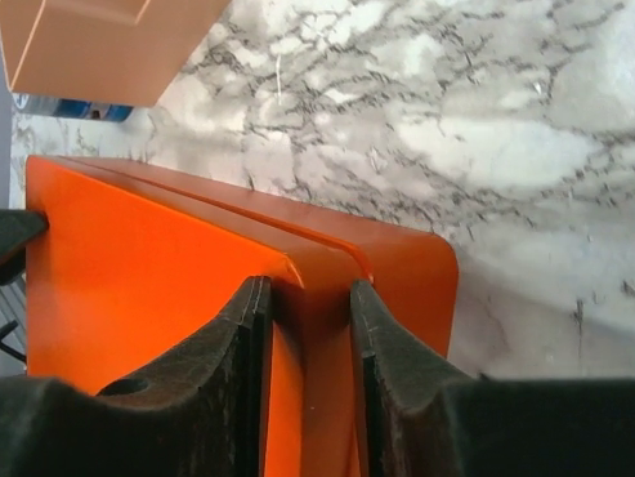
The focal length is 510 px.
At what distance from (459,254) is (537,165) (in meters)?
0.044

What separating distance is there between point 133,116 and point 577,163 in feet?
1.077

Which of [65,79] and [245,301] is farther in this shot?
[65,79]

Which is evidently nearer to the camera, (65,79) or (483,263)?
(483,263)

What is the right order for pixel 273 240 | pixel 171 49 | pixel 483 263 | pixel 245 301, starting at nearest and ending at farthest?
pixel 245 301 < pixel 273 240 < pixel 483 263 < pixel 171 49

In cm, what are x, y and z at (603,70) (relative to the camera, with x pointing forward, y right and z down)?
(14.7, 8.6, -5.1)

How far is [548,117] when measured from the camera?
6.30 inches

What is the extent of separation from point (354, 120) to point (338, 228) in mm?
65

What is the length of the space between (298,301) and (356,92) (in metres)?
0.121

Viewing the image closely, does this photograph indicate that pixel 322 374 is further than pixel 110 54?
No

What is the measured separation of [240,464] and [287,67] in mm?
209

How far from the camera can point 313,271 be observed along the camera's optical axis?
13.5 cm

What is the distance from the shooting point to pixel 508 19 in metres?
0.167

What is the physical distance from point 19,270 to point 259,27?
0.895ft

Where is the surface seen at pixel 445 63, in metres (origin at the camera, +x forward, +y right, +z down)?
(0.186, 0.048, -0.066)

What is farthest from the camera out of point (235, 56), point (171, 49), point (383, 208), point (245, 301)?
point (171, 49)

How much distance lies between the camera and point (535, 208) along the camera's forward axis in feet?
0.543

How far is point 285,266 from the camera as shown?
137 mm

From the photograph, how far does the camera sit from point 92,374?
0.274 meters

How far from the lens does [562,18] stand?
0.506 ft

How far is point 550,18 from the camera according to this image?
0.515 feet

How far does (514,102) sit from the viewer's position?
0.168 metres

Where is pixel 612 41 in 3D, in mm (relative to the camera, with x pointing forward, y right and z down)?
(144, 88, -59)
